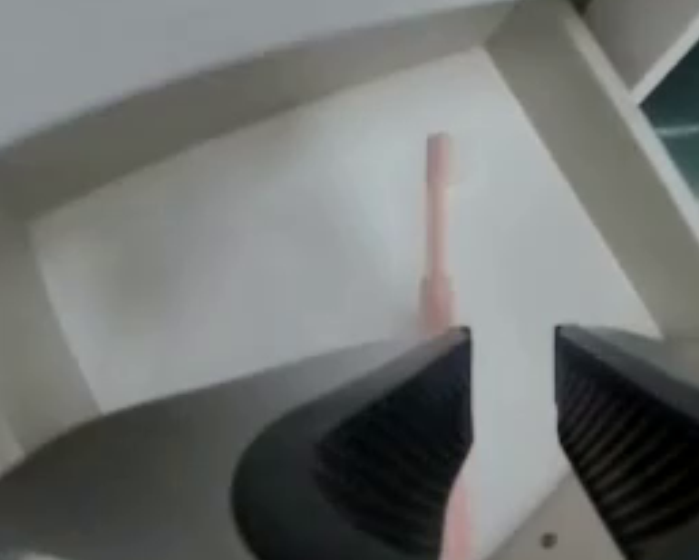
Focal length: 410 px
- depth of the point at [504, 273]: 20.2 centimeters.
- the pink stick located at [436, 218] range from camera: 19.5 centimeters.
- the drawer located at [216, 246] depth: 18.9 centimeters.
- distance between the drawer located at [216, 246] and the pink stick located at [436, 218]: 9.9 centimeters.
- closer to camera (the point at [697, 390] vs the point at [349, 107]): The point at [697, 390].
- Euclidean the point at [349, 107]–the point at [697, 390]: 18.2 centimeters.
